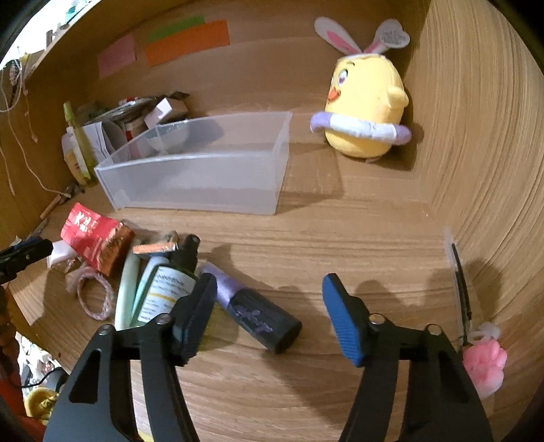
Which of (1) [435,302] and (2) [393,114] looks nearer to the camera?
(1) [435,302]

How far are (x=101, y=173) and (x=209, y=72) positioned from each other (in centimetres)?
29.9

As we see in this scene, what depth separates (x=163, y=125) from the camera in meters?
0.32

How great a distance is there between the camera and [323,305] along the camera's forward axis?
145 mm

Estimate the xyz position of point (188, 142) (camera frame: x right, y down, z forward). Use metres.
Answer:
(-0.144, -0.150, 0.340)

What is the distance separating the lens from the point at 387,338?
6.0cm

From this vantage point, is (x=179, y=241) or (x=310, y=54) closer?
(x=179, y=241)

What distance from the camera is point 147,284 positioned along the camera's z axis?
0.401 feet

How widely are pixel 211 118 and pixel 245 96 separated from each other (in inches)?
5.02

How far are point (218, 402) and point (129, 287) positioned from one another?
0.12 metres

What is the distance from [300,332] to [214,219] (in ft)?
0.49

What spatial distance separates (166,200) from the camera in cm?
23.9

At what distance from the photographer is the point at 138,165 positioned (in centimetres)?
20.2

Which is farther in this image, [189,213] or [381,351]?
[189,213]

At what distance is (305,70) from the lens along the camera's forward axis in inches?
12.68

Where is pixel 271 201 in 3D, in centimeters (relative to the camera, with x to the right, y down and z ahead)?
(0.3, -2.5, 21.2)

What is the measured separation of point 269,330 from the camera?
0.364 feet
